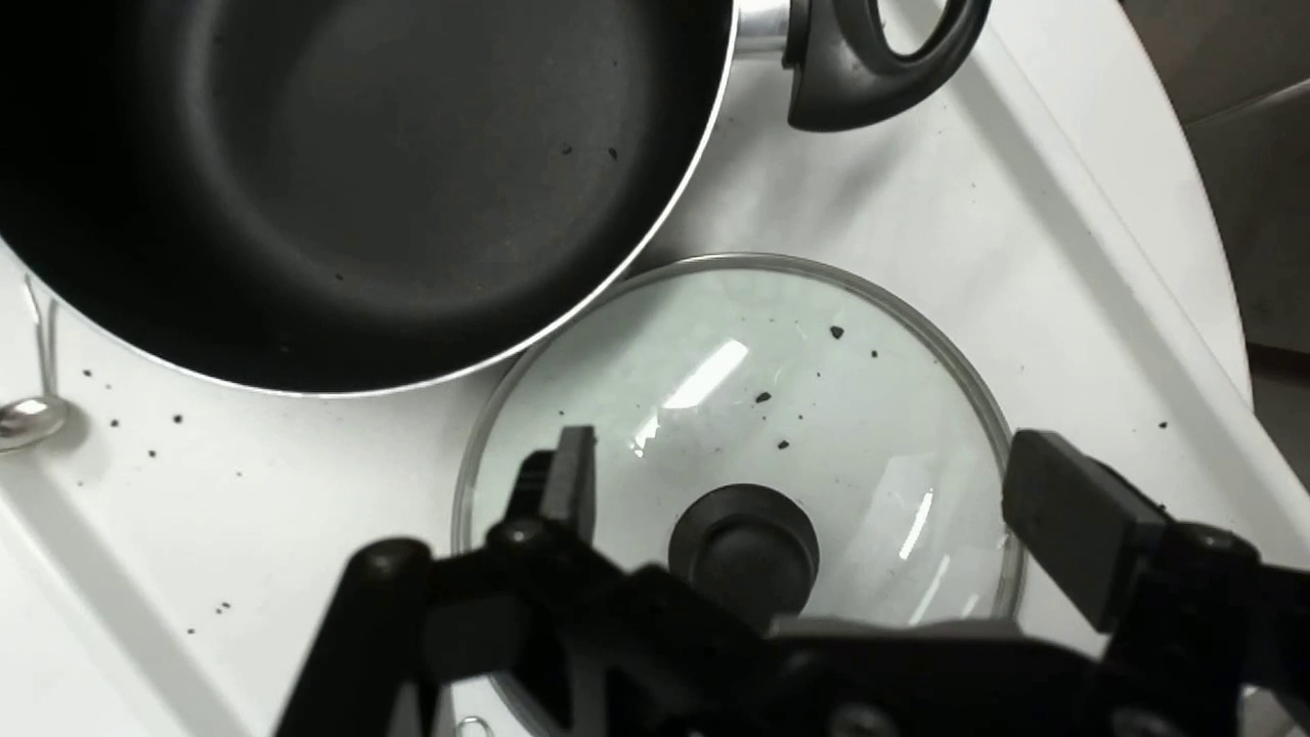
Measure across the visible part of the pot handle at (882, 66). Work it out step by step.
Physical size ≈ 5.4 cm
Edges: (785, 66), (959, 66)
Apparent size = 959 - 785 = 174 px
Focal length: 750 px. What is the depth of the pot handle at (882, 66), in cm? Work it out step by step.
Depth = focal length × physical size / apparent size = 750 × 5.4 / 174 = 23.3 cm
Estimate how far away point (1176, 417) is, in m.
0.336
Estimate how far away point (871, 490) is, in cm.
33.9
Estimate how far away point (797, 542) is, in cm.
31.6
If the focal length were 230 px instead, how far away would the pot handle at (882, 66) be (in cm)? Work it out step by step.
Depth = focal length × physical size / apparent size = 230 × 5.4 / 174 = 7.1 cm
